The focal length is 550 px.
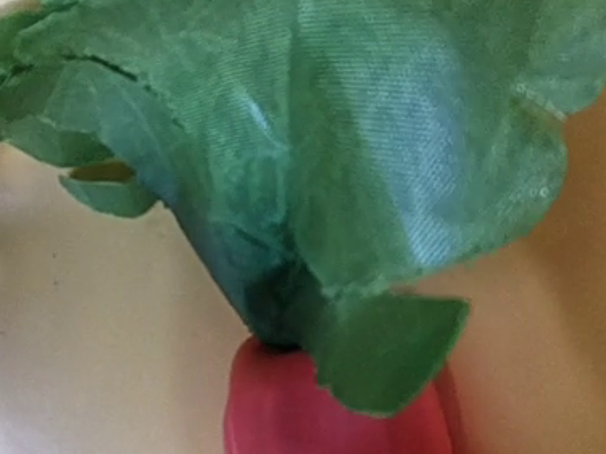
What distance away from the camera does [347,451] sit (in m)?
0.078

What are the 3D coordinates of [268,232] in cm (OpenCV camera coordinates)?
(-0.5, 0.1, 8.2)

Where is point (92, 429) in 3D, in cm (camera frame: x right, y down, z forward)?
(-4.4, 4.1, 10.3)

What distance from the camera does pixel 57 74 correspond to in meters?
0.081

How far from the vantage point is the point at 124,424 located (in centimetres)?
10.5

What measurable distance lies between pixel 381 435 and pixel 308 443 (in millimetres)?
11

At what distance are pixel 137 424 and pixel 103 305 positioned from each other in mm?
26

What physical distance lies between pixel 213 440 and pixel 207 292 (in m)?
0.032

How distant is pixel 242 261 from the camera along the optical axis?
0.275 feet

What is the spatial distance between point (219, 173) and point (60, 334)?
0.051m

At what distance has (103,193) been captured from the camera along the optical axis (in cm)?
9.5

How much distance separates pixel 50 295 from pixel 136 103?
0.045m

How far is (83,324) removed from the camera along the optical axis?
10.3 centimetres

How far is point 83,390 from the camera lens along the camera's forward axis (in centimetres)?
10.3

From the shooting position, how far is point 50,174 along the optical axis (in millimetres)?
100

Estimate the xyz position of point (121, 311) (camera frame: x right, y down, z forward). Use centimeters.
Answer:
(-3.6, 1.6, 10.5)

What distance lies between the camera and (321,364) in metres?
0.082
